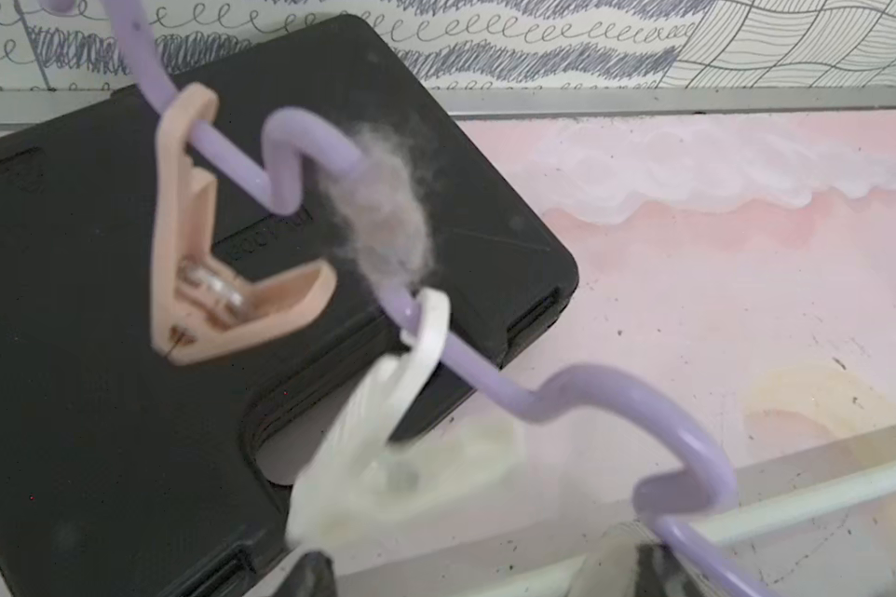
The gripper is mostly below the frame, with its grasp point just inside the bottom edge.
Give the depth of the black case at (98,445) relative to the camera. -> 0.201 metres.
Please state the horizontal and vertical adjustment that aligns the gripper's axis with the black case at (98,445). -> 0.124 metres to the left, then 0.061 metres down.
